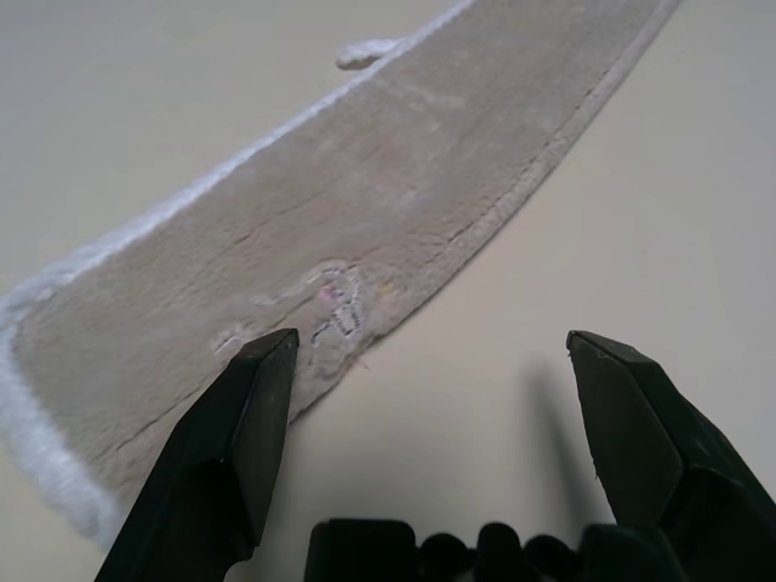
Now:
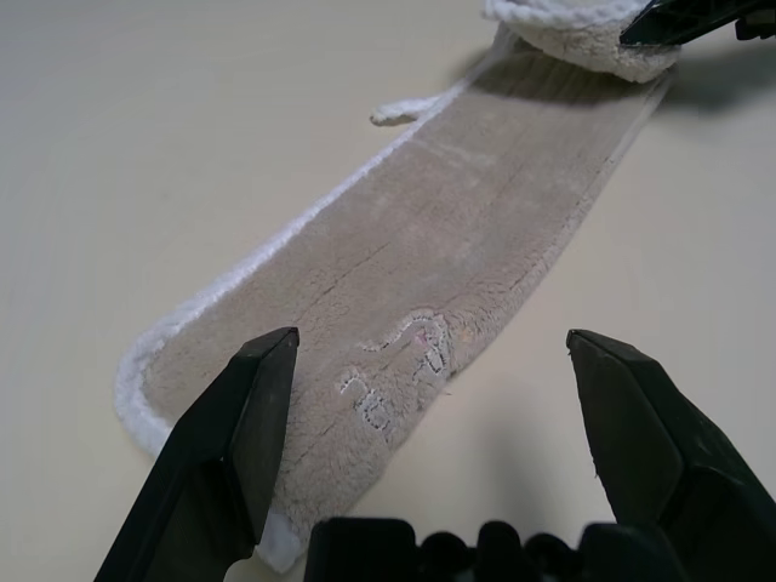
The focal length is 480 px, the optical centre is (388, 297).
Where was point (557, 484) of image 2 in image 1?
[486, 473]
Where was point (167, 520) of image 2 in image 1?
on the gripper
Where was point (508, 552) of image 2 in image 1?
on the gripper
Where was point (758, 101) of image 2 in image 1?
out of view
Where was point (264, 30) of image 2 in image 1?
out of view
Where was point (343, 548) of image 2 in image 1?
on the gripper
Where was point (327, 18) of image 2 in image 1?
out of view
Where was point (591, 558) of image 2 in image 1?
on the gripper
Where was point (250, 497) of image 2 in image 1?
on the gripper
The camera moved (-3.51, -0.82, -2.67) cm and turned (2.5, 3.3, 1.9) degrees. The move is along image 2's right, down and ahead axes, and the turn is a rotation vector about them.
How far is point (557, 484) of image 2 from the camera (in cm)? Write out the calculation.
In image 1: (486, 473)
Lens distortion: small
Corrected for the turn = (486, 473) rotated by (-2.5, -3.3, -1.9) degrees = (465, 492)
Disparity in x = 465 - 557 = -92 px
Pixels from centre = 465 - 388 = 77 px
Depth = (focal length × move right - pixels from centre × move ahead) / disparity = (480 × (-3.51) - 77 × (-2.67)) / (-92) = (-1684.8 - (-205.59)) / (-92) = -1479.21 / (-92) = 16.1 cm
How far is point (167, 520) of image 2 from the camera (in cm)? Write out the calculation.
In image 1: it moves with the camera, so can't triangulate
Estimated depth ≈ 6.2 cm
